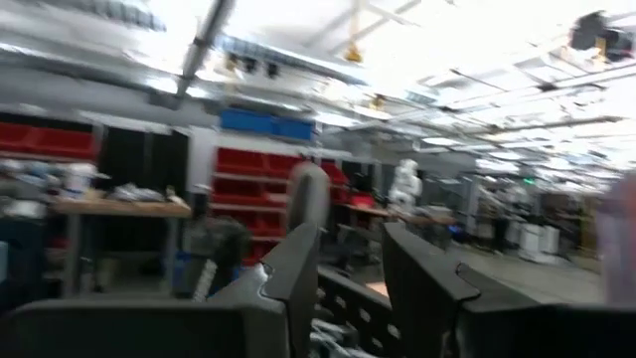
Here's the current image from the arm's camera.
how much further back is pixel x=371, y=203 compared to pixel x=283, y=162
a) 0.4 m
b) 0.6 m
b)
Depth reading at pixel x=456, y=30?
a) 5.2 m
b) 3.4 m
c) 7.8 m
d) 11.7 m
b)
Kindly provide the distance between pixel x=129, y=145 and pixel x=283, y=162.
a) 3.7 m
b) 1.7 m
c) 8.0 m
b)
